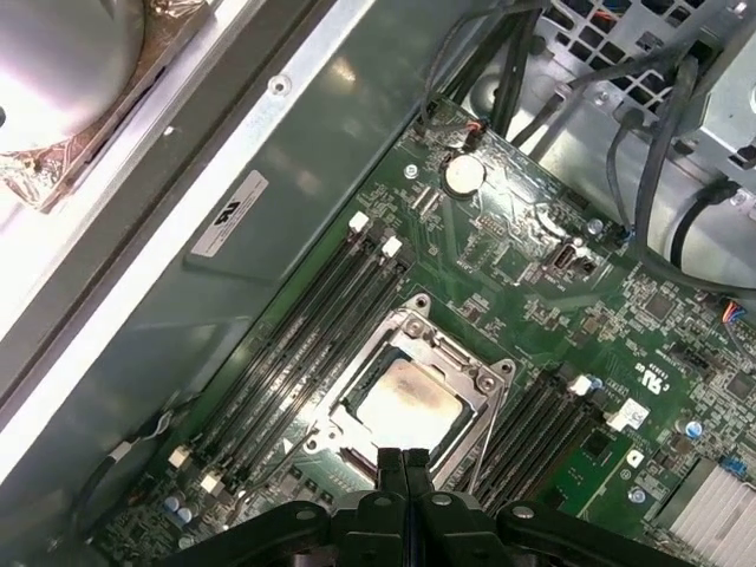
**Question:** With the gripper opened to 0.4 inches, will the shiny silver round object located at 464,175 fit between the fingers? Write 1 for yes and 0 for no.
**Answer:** 0

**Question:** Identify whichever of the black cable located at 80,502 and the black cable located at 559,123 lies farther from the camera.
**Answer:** the black cable located at 559,123

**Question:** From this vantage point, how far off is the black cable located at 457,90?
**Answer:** 10.4 inches

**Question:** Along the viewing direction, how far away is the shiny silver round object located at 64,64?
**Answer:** 9.6 inches

